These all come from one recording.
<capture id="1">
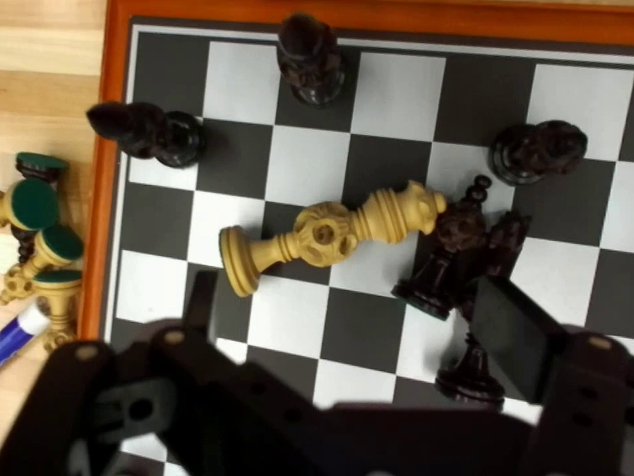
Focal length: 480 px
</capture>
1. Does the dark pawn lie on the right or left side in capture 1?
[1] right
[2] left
1
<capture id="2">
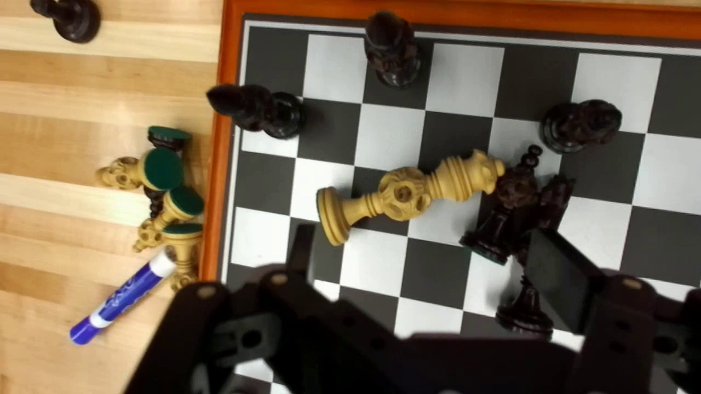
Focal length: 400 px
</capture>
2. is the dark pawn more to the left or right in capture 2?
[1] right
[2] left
1
